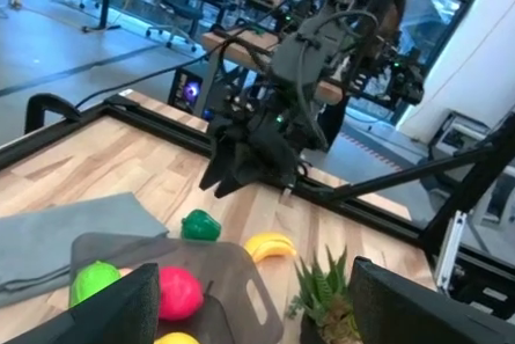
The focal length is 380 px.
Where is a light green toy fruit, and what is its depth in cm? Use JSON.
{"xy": [100, 273], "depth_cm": 34.6}
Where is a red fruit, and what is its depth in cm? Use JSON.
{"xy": [182, 294], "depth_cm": 39.5}
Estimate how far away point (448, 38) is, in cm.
375.7
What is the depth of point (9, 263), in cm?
39.9
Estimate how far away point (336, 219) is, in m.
0.76
